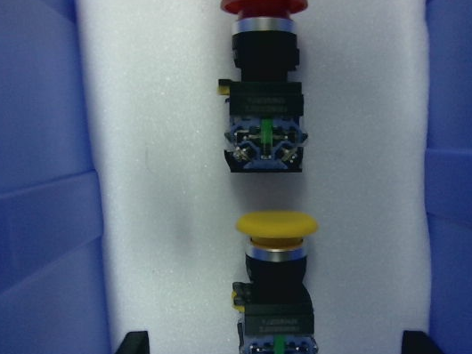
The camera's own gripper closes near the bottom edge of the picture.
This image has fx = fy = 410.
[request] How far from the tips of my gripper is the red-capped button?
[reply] 0.137 m
